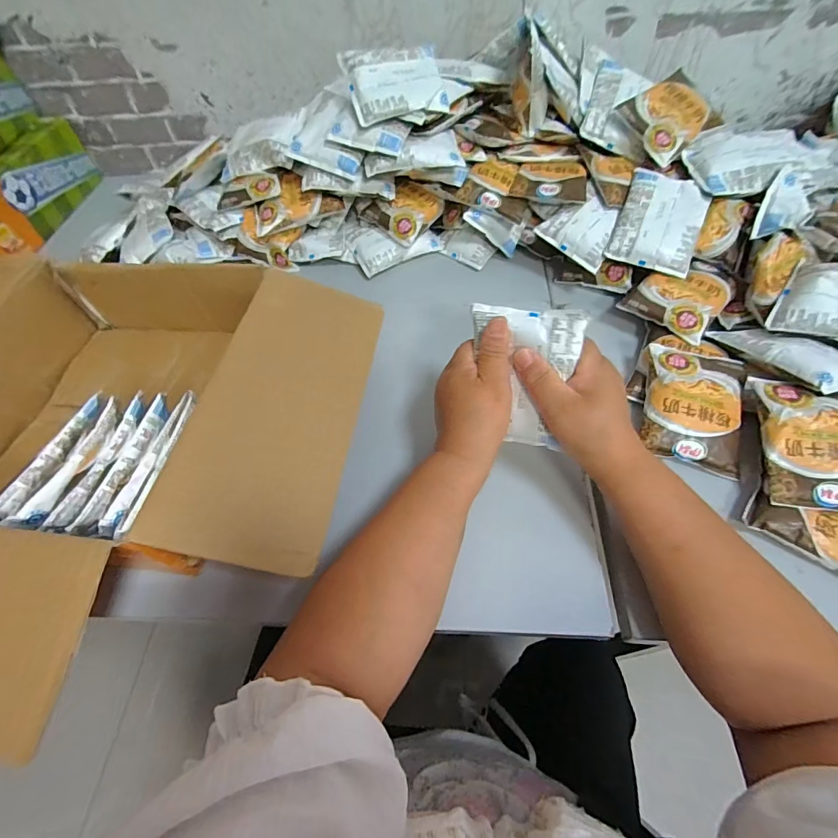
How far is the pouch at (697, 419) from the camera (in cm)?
42.6
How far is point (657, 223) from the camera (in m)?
0.501
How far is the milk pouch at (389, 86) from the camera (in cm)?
51.2
